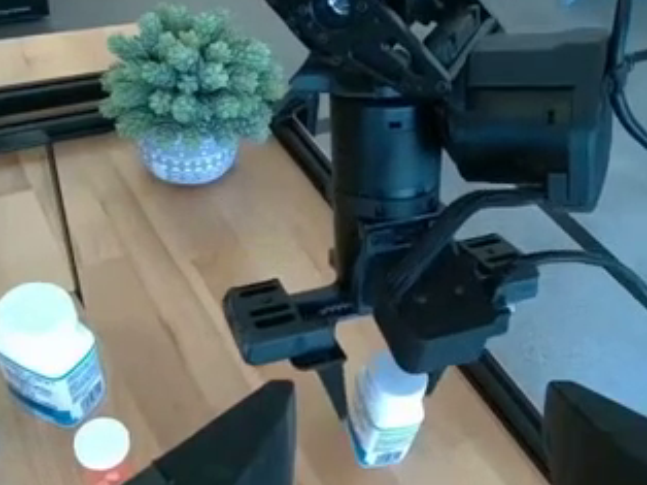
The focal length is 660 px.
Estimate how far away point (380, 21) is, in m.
0.275
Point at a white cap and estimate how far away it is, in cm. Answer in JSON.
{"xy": [104, 434], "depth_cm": 33.8}
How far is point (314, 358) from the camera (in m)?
0.370
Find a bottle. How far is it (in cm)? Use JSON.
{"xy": [46, 345], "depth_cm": 35.0}
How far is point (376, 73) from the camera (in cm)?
29.0
